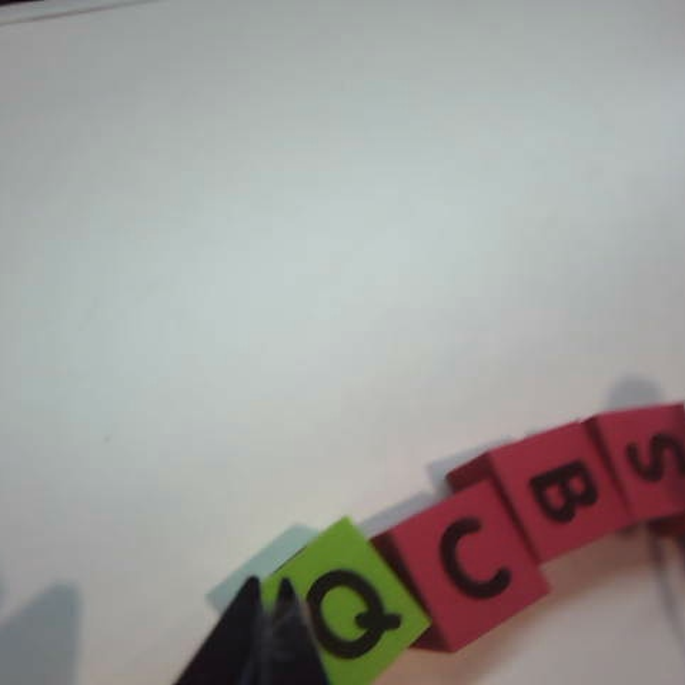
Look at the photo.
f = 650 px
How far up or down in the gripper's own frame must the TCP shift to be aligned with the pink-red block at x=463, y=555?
For the arm to point straight at the pink-red block at x=463, y=555, its up/down shift in gripper coordinates is 121 millimeters down.
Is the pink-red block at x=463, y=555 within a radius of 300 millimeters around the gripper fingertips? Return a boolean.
True
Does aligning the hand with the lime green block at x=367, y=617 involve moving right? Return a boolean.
True
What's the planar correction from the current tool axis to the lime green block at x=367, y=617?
It's 22 millimeters to the right and 128 millimeters down.
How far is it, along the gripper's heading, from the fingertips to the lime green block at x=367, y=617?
99 millimeters more.
